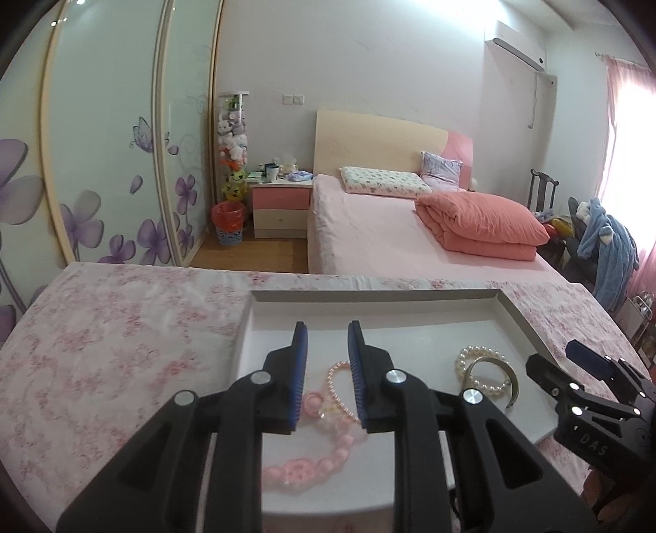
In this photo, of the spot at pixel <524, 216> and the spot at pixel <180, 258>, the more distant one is the spot at pixel <180, 258>.
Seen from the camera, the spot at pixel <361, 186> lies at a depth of 1.66 metres.
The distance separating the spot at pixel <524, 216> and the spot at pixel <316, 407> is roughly 1.44 metres.
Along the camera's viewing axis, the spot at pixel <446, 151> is 1.94 metres out.
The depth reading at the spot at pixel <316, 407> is 0.17 metres.
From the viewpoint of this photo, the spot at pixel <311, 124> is 1.85 metres away.
